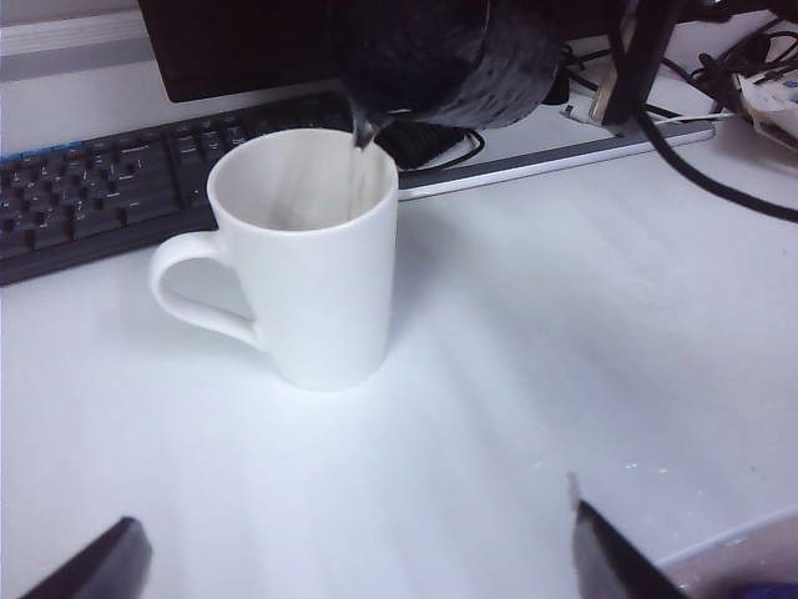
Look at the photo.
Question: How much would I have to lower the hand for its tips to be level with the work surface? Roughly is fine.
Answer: 18 centimeters

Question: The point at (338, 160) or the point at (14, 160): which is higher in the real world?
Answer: the point at (338, 160)

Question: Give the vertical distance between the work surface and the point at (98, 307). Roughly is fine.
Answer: 0 centimeters

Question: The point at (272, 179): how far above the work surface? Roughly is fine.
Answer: 10 centimeters

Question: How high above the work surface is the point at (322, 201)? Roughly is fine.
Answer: 9 centimeters

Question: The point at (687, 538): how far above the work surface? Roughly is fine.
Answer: 0 centimeters

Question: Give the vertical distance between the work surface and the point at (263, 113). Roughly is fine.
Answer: 3 centimeters

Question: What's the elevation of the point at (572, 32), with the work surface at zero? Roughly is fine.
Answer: 9 centimeters

